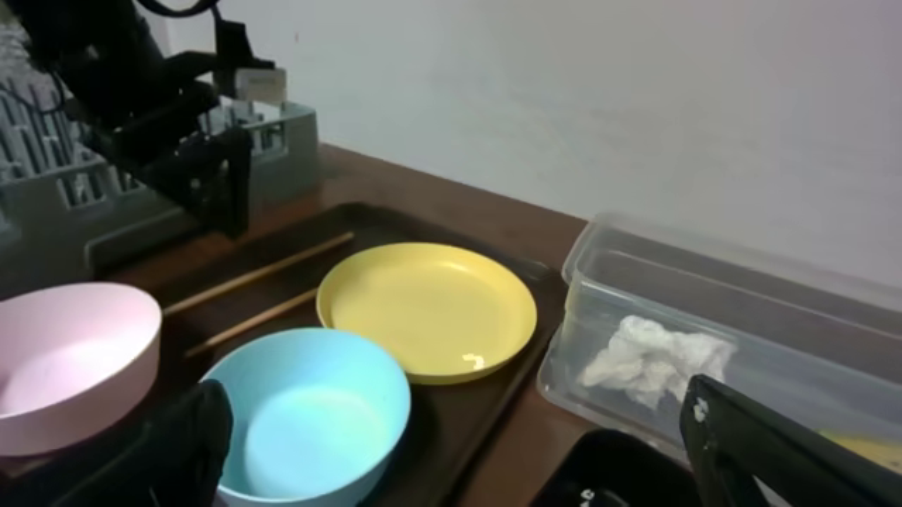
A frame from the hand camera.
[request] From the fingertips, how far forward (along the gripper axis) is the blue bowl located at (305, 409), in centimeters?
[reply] 15.5
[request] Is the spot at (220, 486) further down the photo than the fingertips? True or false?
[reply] True.
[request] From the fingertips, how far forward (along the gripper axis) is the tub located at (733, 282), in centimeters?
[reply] 23.7
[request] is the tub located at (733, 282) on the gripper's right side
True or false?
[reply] True.
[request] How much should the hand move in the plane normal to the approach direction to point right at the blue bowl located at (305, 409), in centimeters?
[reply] left by 9.3 / down by 14.5
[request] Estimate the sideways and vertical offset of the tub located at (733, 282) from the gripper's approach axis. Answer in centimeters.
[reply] right by 21.8 / down by 9.5
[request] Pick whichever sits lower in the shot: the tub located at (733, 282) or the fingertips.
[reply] The fingertips.
